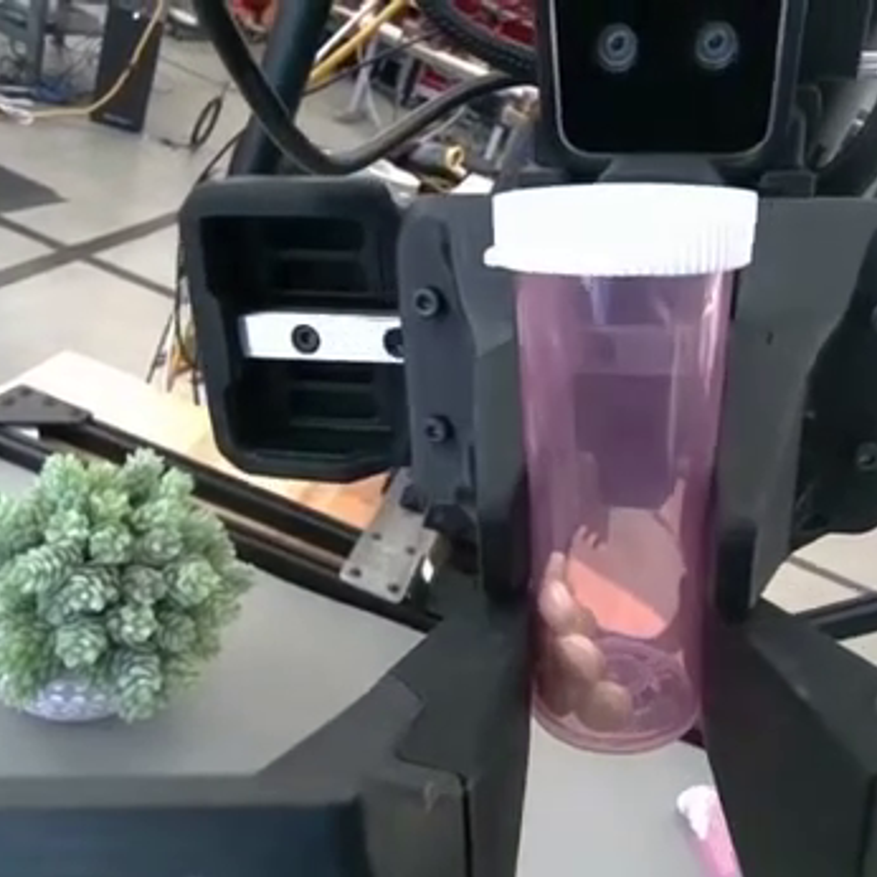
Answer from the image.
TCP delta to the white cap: Left: 7 millimetres, then up: 49 millimetres, then back: 13 millimetres
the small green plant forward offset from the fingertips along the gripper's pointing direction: 243 millimetres
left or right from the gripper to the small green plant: Left
